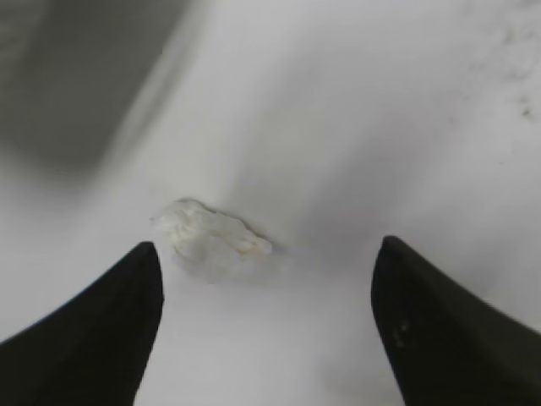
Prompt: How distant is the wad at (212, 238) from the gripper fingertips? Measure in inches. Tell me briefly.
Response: Around 4.0 inches to the wad at (212, 238).

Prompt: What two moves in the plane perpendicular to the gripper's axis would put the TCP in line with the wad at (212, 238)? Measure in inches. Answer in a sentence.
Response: It's 1.1 inches left and 1.6 inches down in the gripper's frame.

